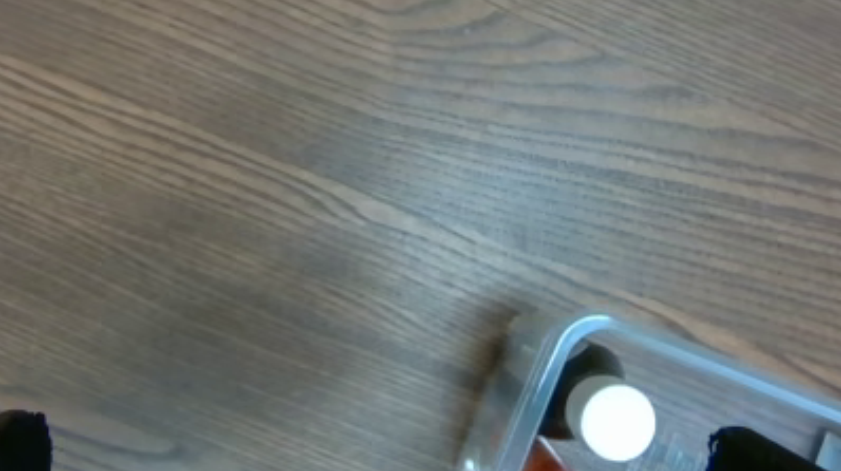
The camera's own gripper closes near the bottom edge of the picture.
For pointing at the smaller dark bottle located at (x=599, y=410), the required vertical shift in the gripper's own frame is down.
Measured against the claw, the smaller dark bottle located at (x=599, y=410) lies right.
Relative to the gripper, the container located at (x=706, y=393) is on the right.
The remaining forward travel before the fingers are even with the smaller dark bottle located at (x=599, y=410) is 13.1 cm.
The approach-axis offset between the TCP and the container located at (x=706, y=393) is 22.8 cm.
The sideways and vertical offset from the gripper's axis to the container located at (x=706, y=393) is 18.7 cm to the right and 19.0 cm down.
